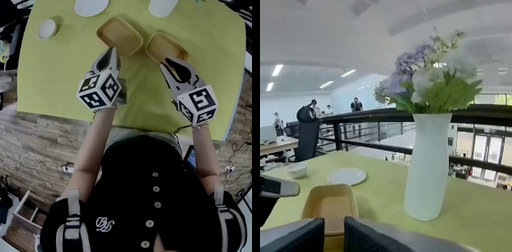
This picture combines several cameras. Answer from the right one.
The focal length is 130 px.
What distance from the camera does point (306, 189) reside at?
37.2cm

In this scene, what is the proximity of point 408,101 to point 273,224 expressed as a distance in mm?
412

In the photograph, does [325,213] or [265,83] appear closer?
[325,213]

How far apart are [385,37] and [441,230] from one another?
4.878 m

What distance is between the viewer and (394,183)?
44.9 cm

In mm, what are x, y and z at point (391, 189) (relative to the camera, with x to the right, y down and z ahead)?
(26, 199, 416)

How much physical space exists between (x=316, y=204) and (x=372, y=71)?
4.044m

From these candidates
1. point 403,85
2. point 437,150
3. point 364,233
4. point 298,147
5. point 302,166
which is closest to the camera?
point 364,233

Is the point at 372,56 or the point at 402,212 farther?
the point at 372,56

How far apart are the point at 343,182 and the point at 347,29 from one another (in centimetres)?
371.3

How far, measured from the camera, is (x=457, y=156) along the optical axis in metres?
0.628

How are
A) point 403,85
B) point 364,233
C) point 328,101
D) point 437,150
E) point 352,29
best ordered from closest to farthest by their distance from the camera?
point 364,233 < point 403,85 < point 437,150 < point 352,29 < point 328,101

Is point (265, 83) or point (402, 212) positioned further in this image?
point (265, 83)

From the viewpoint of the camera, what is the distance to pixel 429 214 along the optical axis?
0.926 ft

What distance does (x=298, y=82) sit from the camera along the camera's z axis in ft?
13.636

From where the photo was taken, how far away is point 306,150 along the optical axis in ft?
3.392

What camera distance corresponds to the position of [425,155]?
0.943 feet

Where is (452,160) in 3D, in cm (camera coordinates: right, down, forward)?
(31.2, 14.6, 62.4)

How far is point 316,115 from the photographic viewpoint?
3.677ft

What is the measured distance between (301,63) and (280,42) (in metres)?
0.570

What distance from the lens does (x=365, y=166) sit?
601mm

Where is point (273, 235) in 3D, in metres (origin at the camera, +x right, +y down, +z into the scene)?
(-0.058, 0.061, 0.040)

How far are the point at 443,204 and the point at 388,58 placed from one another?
4587 millimetres
